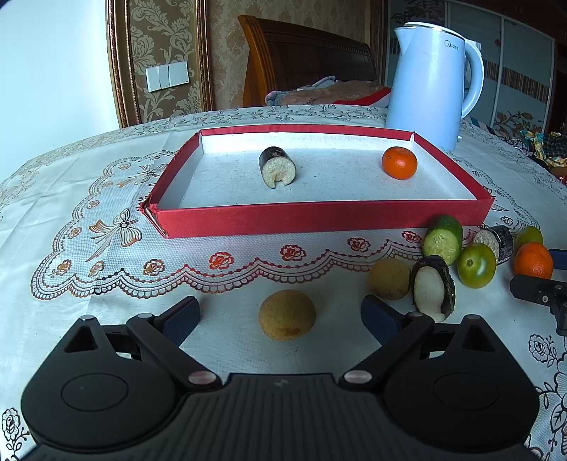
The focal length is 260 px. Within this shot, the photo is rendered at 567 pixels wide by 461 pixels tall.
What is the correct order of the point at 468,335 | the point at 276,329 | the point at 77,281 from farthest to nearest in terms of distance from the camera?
the point at 77,281 → the point at 276,329 → the point at 468,335

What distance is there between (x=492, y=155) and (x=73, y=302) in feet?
2.357

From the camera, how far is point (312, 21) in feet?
4.423

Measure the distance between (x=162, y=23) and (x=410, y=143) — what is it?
903 millimetres

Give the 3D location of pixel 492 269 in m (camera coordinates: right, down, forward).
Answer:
(0.157, 0.025, 0.151)

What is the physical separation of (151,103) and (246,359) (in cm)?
93.6

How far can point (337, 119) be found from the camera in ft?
1.658

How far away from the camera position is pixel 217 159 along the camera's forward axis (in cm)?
33.1

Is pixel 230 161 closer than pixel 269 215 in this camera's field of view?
No

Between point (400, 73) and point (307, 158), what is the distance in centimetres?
27.4

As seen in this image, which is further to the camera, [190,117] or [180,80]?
[180,80]

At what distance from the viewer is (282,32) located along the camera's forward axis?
1.091 metres

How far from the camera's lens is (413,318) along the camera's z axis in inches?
3.61

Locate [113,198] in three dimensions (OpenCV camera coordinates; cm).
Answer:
(-19.8, -4.5, 26.8)

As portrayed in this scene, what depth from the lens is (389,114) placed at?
1.467 feet

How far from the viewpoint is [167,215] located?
7.27 inches

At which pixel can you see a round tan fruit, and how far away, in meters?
(287,315), 0.133 meters

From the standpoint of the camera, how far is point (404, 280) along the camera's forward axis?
152 millimetres
